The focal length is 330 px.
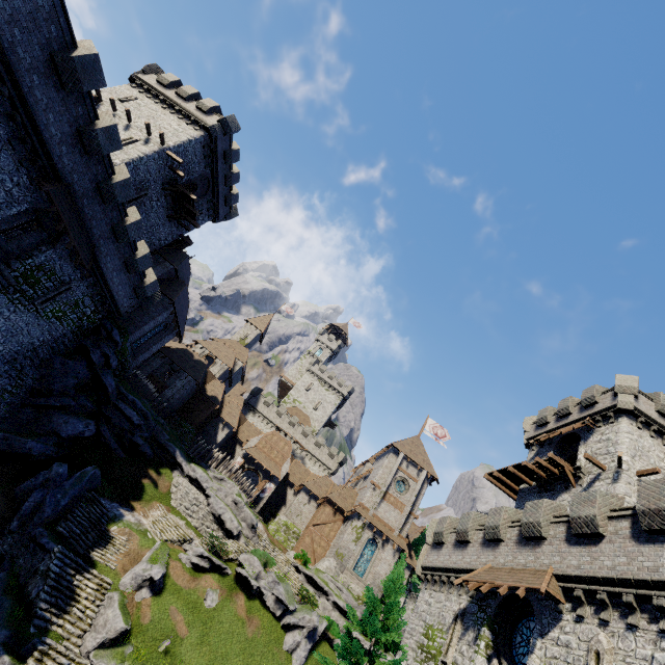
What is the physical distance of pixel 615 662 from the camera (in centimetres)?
1066

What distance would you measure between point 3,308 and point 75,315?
14.8 feet

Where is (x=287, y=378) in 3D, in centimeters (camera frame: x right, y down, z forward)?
(-1008, 1032, 7419)

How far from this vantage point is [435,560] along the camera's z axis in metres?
22.7

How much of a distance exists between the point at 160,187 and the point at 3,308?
53.1ft

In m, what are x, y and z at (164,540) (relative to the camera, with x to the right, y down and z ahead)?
(-12.46, 15.47, 24.69)

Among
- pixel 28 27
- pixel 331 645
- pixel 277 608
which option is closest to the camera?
pixel 28 27

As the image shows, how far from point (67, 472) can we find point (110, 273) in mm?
13839

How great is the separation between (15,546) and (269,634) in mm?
16922

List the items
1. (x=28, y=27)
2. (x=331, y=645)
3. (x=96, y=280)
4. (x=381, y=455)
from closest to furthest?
(x=28, y=27) → (x=96, y=280) → (x=331, y=645) → (x=381, y=455)

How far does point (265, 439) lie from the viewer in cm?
4434

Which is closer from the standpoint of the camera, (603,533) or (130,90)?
(603,533)

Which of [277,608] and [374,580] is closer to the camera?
[277,608]

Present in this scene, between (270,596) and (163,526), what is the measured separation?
33.1 feet

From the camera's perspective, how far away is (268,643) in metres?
22.7

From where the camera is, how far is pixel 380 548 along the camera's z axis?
116 ft

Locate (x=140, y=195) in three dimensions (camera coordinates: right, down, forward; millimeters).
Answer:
(-16324, -11635, 28312)

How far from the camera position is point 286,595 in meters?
24.9

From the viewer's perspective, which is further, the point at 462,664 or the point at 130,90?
the point at 130,90

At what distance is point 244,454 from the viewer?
42.6m

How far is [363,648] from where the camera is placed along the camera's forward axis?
15555 mm

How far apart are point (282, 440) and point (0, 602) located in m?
30.7

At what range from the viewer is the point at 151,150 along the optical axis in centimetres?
2723
